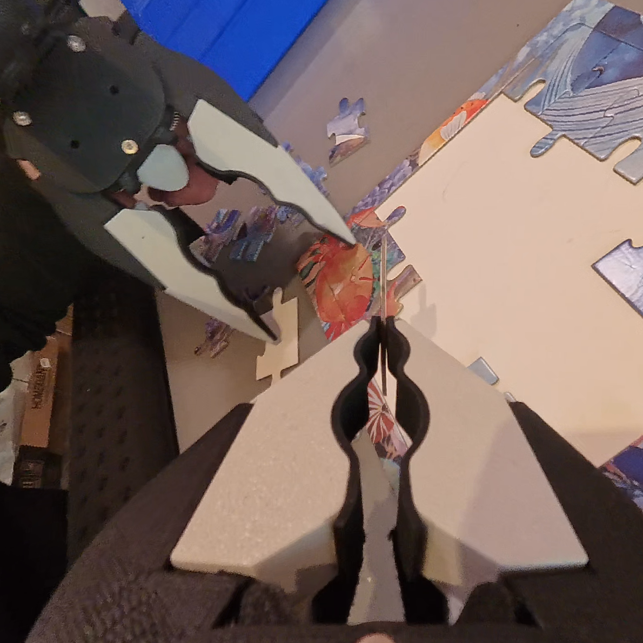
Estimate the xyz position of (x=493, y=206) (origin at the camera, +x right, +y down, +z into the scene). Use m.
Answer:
(0.088, -0.056, 0.212)

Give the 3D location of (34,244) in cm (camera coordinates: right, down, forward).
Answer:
(-20.9, -5.4, 37.2)

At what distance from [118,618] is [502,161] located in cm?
23.5

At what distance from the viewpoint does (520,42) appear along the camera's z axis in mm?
246

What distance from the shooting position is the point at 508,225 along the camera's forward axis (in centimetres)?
20.1

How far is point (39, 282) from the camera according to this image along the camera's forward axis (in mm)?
398

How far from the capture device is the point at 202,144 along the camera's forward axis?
23.6cm

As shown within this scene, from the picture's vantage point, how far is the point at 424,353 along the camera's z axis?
10.8cm

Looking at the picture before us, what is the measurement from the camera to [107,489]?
29.5cm

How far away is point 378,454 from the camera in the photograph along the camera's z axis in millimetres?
195

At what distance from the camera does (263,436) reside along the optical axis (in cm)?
8.6

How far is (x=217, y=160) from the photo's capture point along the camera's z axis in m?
0.24

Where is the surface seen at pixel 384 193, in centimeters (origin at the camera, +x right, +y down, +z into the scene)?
(4.3, -7.6, 26.9)
